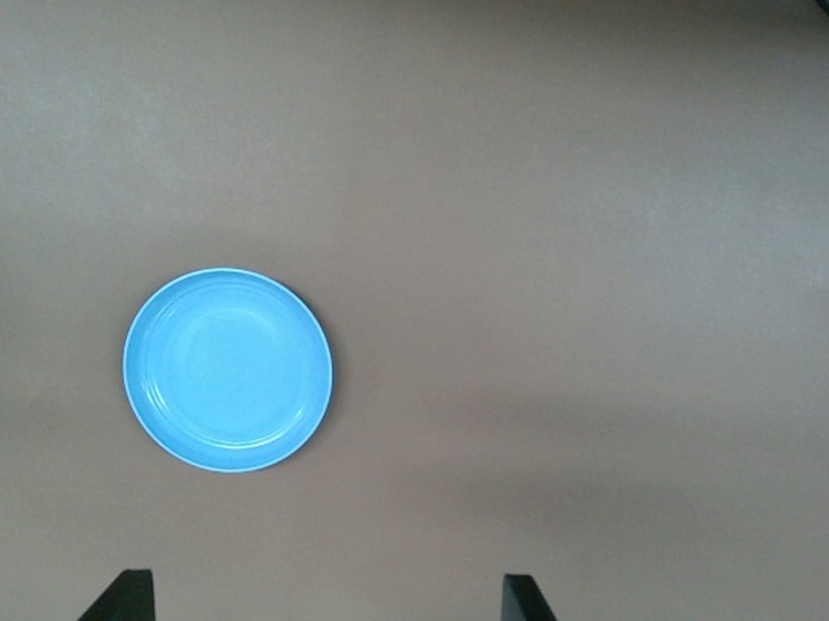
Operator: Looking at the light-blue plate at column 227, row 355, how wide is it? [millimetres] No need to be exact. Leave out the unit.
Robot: 197
